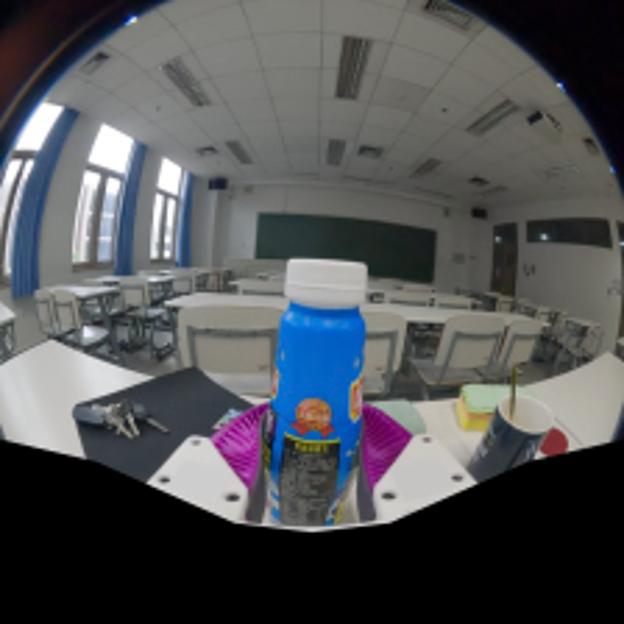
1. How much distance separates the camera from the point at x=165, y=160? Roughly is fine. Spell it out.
Twelve feet.
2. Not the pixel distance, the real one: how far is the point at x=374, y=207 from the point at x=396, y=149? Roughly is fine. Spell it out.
Nine feet.
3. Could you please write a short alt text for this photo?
A wide-angle view of a classroom with a blue bottle with a white cap in the foreground.
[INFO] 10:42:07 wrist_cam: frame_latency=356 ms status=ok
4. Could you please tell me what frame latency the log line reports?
The log line reports a frame latency of 356 ms.
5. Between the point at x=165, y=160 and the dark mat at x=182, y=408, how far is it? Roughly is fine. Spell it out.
Eighteen feet.
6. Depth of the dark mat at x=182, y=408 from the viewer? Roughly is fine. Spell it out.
One foot.
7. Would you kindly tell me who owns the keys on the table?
Sorry, the photo can't tell me that.
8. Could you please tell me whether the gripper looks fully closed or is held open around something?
Held open around something
